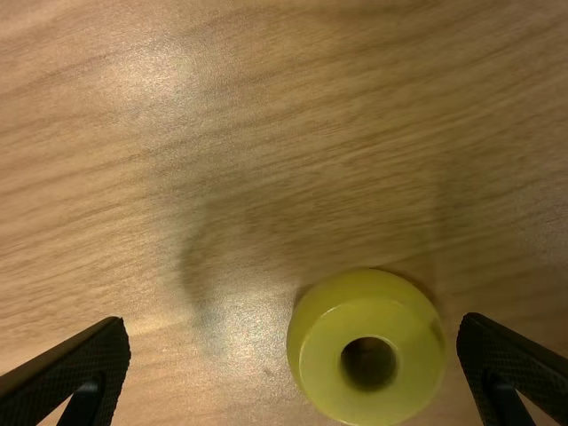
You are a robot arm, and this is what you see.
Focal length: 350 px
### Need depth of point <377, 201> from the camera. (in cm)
It's about 11.1 cm away.

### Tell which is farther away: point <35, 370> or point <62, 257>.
Point <62, 257> lies farther out.

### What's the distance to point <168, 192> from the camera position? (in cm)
About 11.4 cm from the camera.

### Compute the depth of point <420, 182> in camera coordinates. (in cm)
Maybe 10.9 cm.

